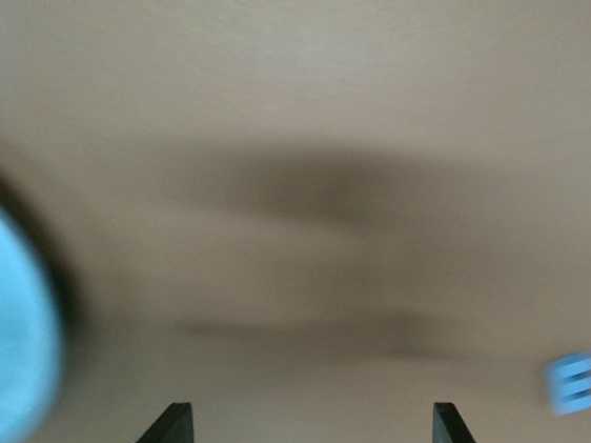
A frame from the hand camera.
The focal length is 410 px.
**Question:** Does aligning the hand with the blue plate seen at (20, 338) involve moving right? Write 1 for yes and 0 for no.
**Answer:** 0

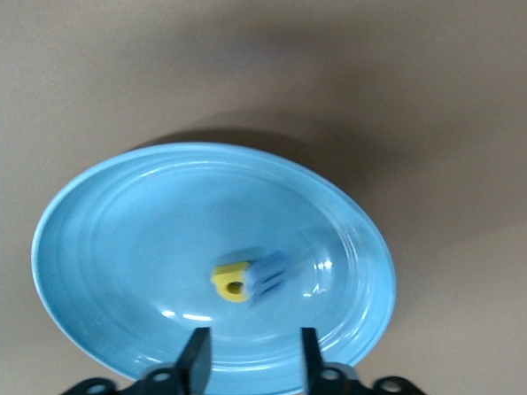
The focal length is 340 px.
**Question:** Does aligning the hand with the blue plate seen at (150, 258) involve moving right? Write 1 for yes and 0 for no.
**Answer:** 0

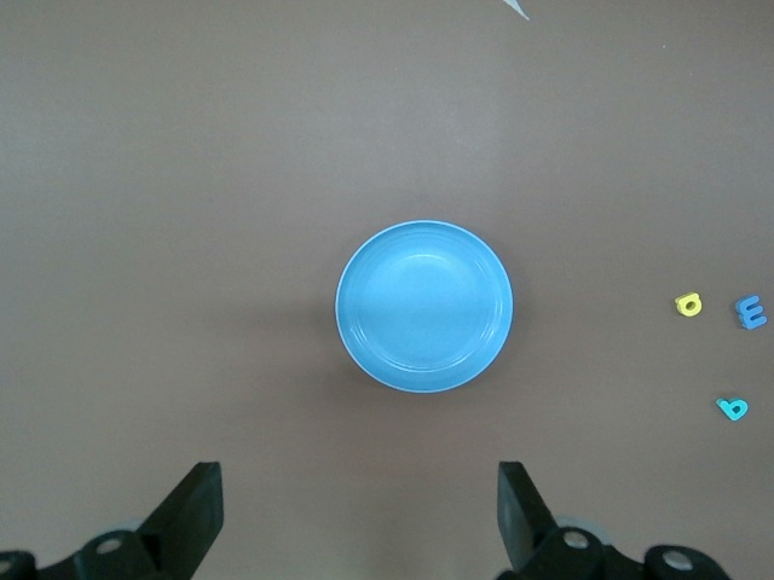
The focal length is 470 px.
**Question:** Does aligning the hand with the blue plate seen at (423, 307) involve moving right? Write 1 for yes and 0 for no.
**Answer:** 1

